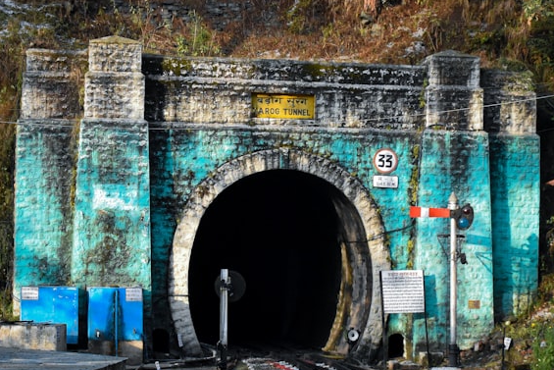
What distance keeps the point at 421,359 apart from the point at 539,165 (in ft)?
17.4

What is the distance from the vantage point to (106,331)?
18.4m

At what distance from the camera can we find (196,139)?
1970 centimetres

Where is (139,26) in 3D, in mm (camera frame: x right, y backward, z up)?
(-3985, -27627, 4577)

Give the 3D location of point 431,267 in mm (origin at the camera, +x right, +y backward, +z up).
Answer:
(3259, -19922, -1734)

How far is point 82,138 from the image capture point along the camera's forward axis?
18.9 metres

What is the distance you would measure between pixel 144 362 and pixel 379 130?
6924 millimetres

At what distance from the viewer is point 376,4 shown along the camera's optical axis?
2678cm

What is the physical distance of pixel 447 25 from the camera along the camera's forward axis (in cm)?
2571

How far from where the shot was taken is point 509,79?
20.9 metres

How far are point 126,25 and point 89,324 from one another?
39.6ft

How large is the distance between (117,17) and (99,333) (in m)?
12.7

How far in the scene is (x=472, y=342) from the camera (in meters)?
19.7

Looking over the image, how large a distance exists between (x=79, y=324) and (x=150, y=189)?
3077mm

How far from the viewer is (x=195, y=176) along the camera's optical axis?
64.5 ft

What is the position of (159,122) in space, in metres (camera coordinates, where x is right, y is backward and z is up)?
(-2.44, -19.64, 1.30)

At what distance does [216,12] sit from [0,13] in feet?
20.9

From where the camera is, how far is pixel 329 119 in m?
20.2
